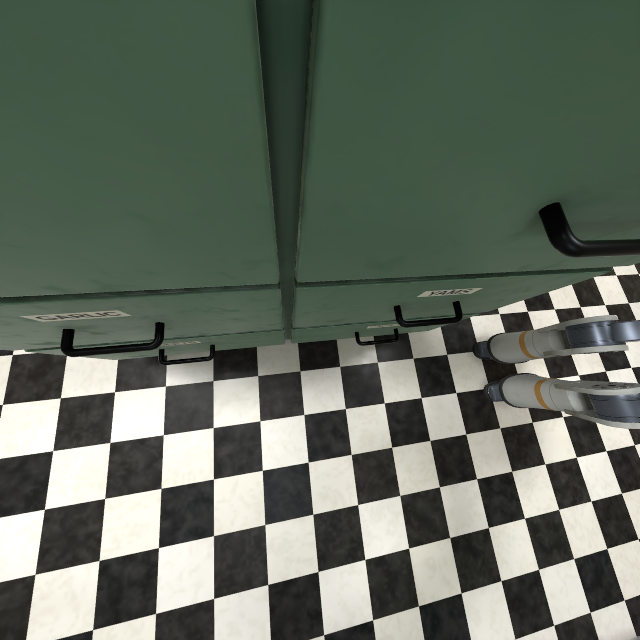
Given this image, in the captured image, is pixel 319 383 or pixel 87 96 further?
pixel 319 383

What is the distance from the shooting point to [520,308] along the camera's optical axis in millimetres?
1035

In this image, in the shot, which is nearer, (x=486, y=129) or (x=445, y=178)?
(x=486, y=129)

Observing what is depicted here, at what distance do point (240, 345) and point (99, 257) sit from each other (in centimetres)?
49.7

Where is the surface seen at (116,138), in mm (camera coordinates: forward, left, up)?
(91, 82, 73)

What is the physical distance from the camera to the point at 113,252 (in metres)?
0.162

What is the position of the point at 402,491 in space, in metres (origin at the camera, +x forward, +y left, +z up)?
(0.782, -0.288, -0.598)

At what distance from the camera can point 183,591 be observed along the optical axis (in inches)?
25.24

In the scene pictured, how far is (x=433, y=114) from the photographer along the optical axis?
0.095 metres

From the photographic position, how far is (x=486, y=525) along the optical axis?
31.19 inches

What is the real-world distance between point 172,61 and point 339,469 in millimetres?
927

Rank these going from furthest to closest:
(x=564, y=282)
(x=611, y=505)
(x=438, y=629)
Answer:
(x=611, y=505)
(x=438, y=629)
(x=564, y=282)

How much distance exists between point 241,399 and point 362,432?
448 millimetres

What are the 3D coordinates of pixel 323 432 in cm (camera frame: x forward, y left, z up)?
(79.3, -1.2, -39.8)

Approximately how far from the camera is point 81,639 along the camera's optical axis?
1.938 ft

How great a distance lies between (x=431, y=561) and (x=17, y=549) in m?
1.218

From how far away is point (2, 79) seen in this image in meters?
0.071

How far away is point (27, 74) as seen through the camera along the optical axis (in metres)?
0.070

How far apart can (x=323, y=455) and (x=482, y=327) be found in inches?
33.50

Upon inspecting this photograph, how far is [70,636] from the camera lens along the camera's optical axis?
0.589 metres

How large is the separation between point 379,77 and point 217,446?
903mm

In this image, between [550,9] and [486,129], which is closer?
[550,9]

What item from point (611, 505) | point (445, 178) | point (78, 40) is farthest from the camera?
point (611, 505)
